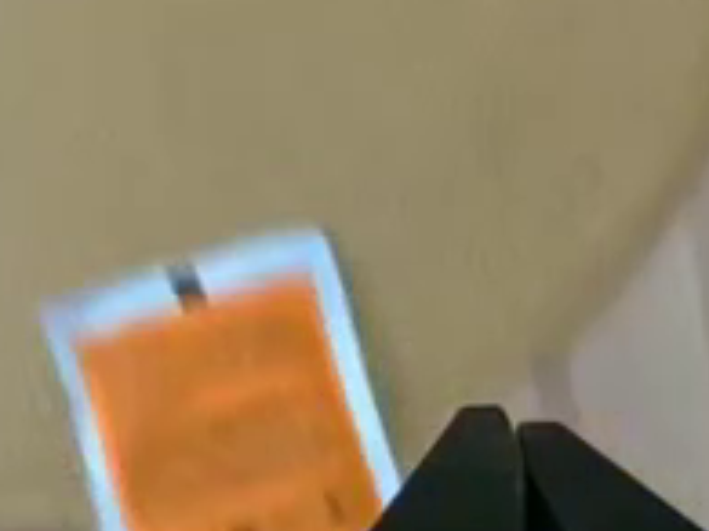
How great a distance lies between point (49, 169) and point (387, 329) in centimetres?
8.8

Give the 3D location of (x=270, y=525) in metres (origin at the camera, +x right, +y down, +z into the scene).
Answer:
(-0.018, 0.058, 0.263)

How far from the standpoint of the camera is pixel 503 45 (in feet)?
0.992

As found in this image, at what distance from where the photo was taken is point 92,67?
0.945 ft

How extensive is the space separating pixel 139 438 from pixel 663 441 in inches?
4.90

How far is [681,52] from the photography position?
0.308m

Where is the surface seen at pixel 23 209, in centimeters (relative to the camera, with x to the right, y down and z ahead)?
(-7.6, -1.3, 27.8)

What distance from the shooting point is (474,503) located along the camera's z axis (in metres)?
0.084

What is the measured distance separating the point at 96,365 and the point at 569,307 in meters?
0.113

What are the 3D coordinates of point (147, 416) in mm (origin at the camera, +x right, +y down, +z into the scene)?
(-46, 34, 266)

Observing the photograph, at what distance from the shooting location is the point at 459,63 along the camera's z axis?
299 mm

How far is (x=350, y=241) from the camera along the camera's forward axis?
28.5cm

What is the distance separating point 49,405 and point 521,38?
14.8 cm

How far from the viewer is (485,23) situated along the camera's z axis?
303mm

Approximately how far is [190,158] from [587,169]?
9.9cm

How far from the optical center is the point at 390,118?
29.4cm

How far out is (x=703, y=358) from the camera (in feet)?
0.952

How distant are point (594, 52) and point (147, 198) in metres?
0.121
